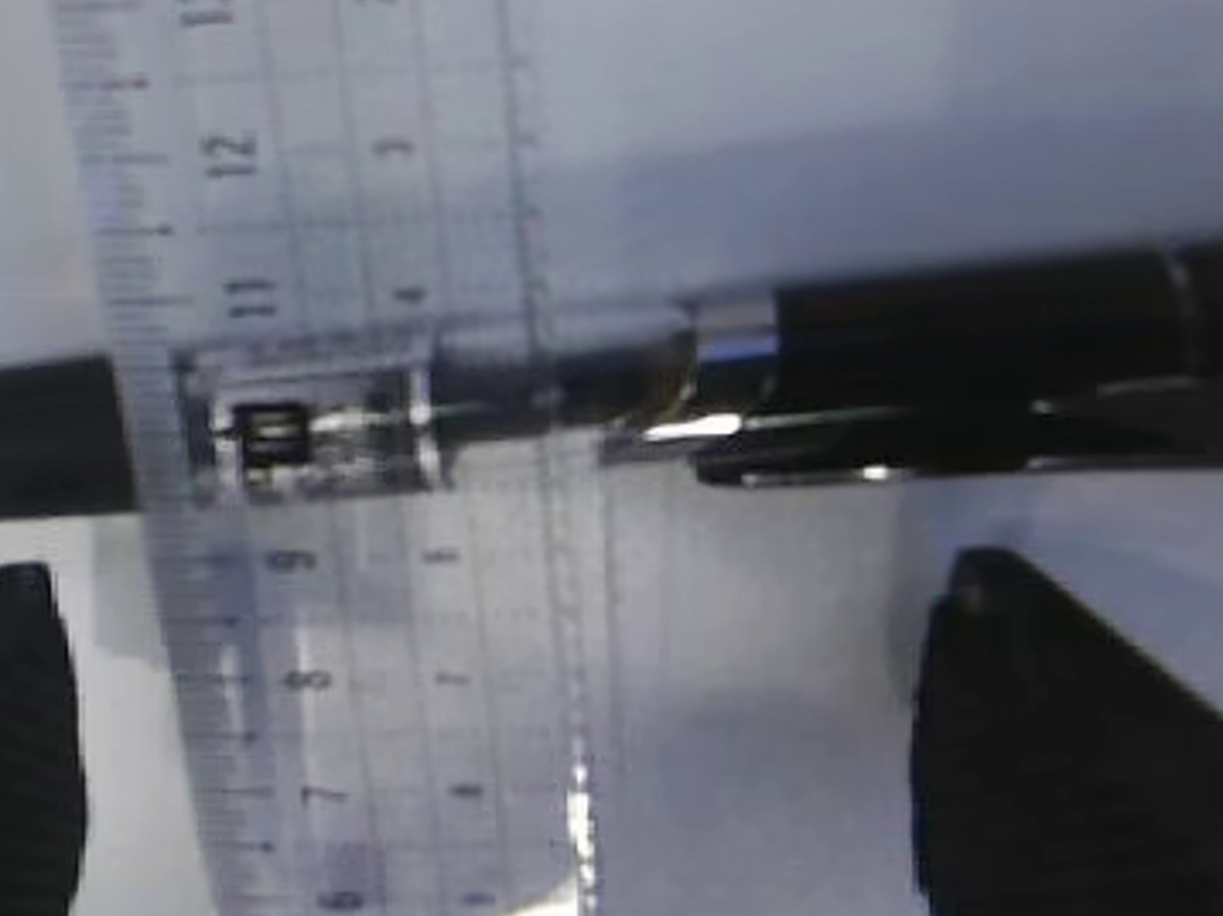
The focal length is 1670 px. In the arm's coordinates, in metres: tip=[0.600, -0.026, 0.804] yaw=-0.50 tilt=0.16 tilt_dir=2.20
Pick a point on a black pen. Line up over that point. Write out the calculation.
Black pen: at (531, 394)
Where the gripper would land: (486, 604)
Offset right in the picture ≈ 0.003 m
Offset up in the picture ≈ 0.016 m
Picture right, in the arm's axes = (cos(yaw), sin(yaw)) = (cos(-0.50), sin(-0.50)) = (0.878, -0.479)
Picture up, in the arm's axes = (-sin(yaw), cos(yaw)) = (0.479, 0.878)
Move = offset right × picture right + offset up × picture up = 0.003 × (0.878, -0.479) + 0.016 × (0.479, 0.878) = (0.010, 0.013) m
Goal = tip + move = (0.600, -0.026) + (0.010, 0.013) = (0.610, -0.013) m
Length of the move = √(0.010² + 0.013²) = 0.016 m
Lined up before the move (within 0.02 m)? 0.016 < 0.02, so yes
